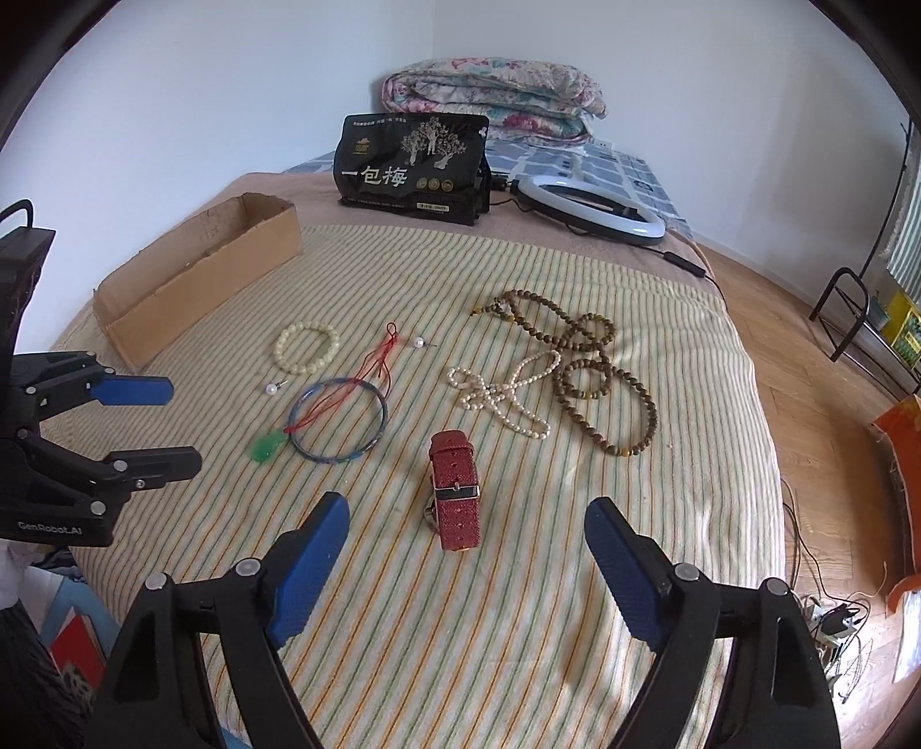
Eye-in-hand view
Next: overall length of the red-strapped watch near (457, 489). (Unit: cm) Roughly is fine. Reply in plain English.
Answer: The longest measurement of the red-strapped watch near (457, 489) is around 6cm.
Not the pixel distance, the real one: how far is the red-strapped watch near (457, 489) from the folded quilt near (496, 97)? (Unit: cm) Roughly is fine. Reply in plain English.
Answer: distance from the red-strapped watch near (457, 489) to the folded quilt near (496, 97) is roughly 123cm
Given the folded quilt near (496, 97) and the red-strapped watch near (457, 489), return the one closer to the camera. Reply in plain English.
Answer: Measured from the camera, the closer of the folded quilt near (496, 97) and the red-strapped watch near (457, 489) is the red-strapped watch.
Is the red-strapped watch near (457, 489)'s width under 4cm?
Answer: Yes
